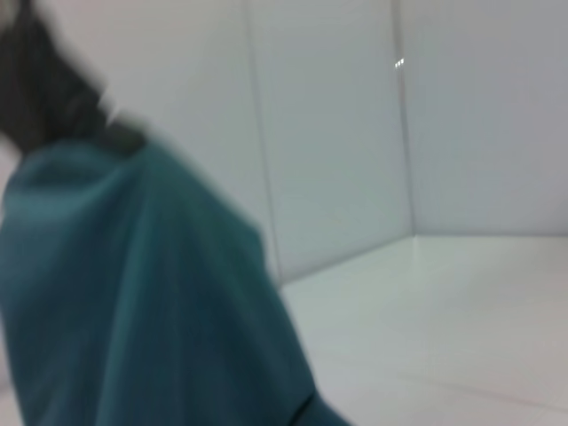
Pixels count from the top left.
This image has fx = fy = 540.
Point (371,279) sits 91.3 cm from the camera.
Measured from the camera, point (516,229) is 104.3 cm away.
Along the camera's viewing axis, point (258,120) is 93.1 cm out.
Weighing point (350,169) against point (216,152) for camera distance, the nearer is point (216,152).
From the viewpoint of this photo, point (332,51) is 103.5 cm away.
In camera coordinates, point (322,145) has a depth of 102.5 cm.
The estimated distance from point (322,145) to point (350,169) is 8.7 cm.
